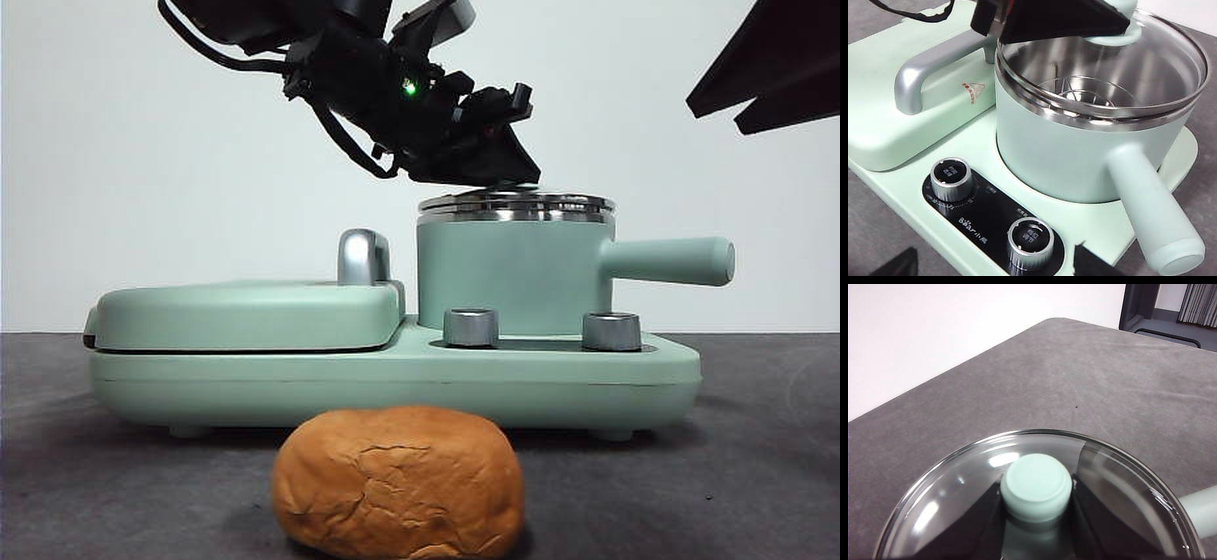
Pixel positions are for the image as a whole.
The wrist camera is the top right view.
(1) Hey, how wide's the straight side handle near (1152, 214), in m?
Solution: Around 0.030 m.
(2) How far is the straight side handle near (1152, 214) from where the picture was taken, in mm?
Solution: Around 206 mm.
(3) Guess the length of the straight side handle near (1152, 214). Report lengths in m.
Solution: Around 0.087 m.
